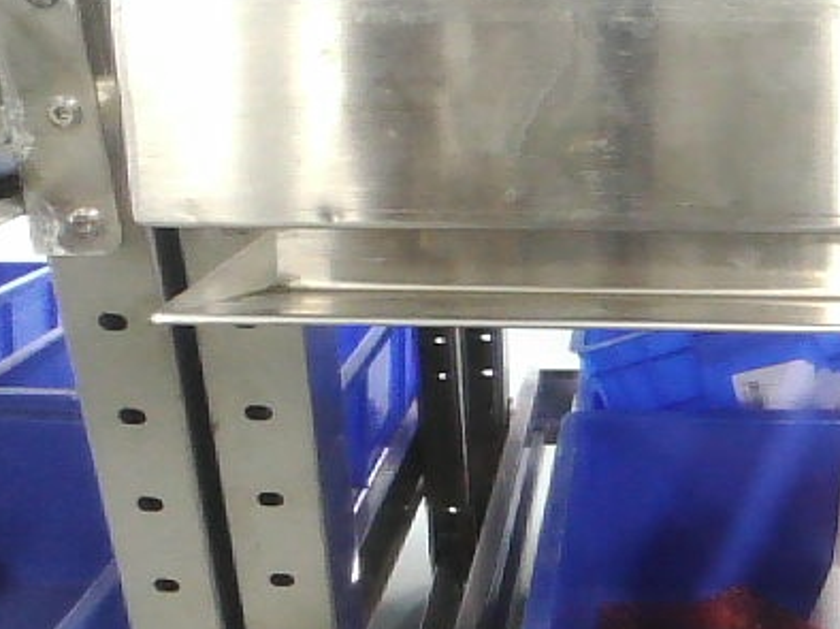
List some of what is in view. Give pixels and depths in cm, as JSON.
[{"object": "steel mounting bracket", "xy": [39, 39], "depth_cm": 41.9}, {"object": "perforated steel shelf upright", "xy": [214, 519], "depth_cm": 51.4}]
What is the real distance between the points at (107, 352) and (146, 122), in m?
0.214
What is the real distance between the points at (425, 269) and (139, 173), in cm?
9.1
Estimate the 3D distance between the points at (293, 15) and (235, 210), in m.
0.059
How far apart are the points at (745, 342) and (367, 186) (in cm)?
65.5
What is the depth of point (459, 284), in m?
0.343
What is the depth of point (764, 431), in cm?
90.2
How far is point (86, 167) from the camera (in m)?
0.443
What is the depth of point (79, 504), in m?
0.953
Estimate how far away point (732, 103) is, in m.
0.292
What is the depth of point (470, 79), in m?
0.296
